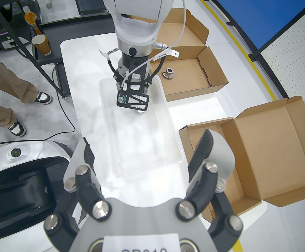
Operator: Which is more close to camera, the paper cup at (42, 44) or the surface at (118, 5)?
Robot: the surface at (118, 5)
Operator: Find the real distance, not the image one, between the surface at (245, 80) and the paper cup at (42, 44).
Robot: 77.9 in
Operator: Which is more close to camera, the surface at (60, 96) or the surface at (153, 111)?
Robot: the surface at (153, 111)
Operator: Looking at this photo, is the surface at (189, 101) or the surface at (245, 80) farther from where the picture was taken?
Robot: the surface at (245, 80)
